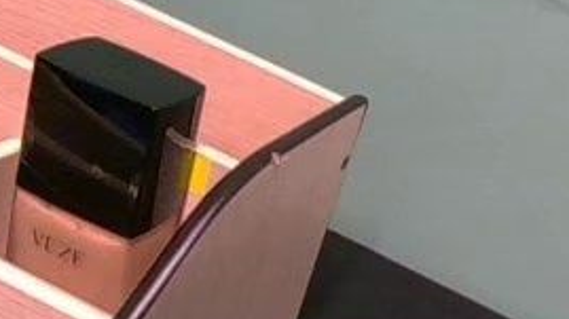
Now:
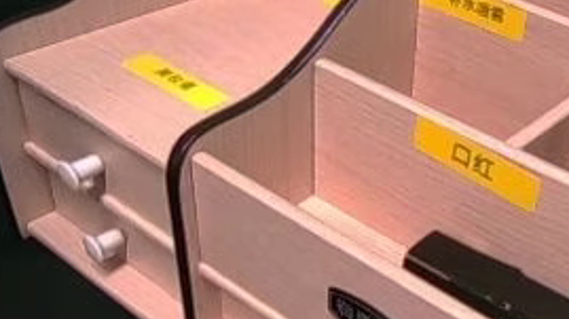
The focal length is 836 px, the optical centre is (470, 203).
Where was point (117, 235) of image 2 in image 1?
out of view
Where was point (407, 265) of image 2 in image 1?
out of view
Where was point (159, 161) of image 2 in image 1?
out of view
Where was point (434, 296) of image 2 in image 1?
out of view
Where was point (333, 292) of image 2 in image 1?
out of view
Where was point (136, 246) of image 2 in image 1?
out of view
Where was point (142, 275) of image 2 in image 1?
out of view
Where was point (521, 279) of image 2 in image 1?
out of view
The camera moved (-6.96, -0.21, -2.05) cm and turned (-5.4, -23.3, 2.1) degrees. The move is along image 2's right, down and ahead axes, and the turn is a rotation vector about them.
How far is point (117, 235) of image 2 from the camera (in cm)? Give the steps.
Same point in image 1: out of view, so can't triangulate
Depth ≈ 33.2 cm
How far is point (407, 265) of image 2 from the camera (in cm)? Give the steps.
Same point in image 1: out of view, so can't triangulate
Depth ≈ 28.1 cm
